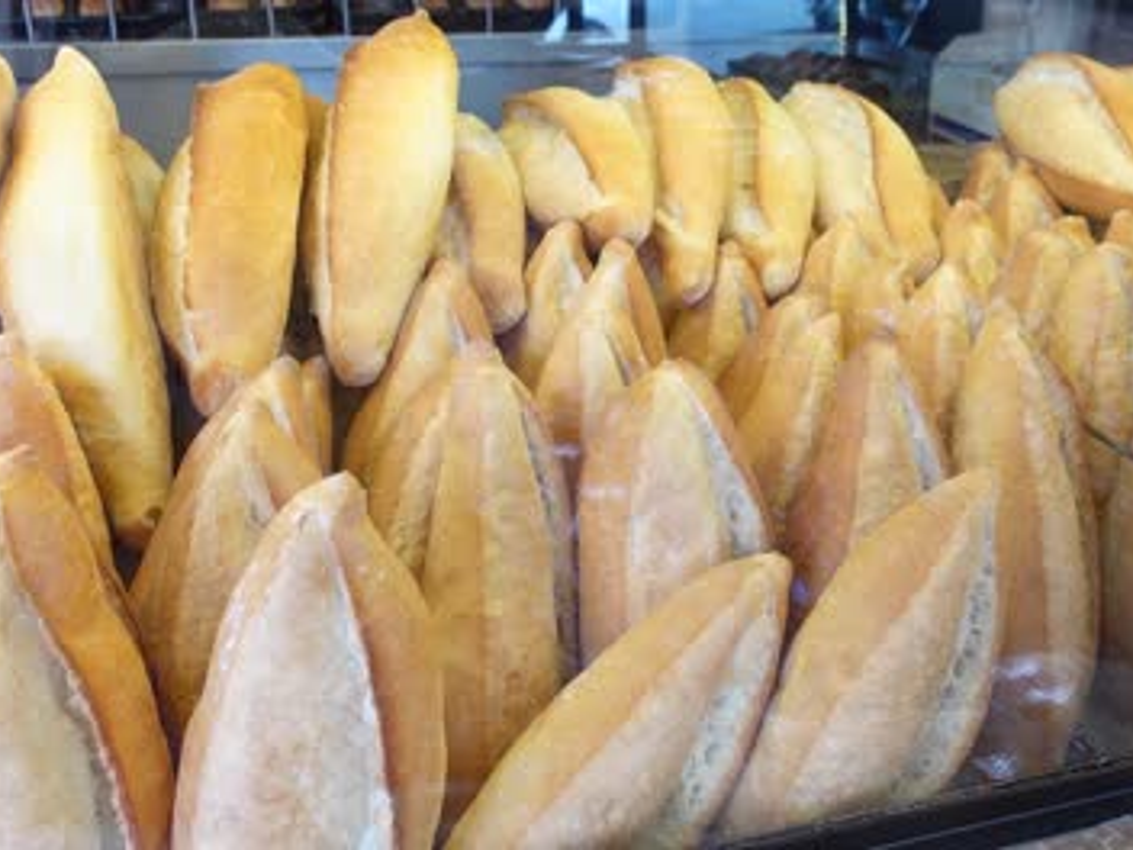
how far away is the baguette-shaped loaf at <88, 288> from the camera in this shot
[meters]
approx. 1.22 m
What distance separates the surface at <191, 548> from the camera? [meters]
approx. 1.11 m
What's the depth to the surface at <503, 297>? [meters]
approx. 1.37 m
Find the distance between the surface at <735, 301> and the camera. [meters]
approx. 1.47 m
Camera distance of the surface at <616, 188>? [meters]
approx. 1.47 m
How far does the surface at <735, 301> sit from the baguette-shaped loaf at <88, 288>? [meters]
approx. 0.47 m
how far apart the surface at <503, 297> and the surface at <616, 188>
[meters]
approx. 0.15 m
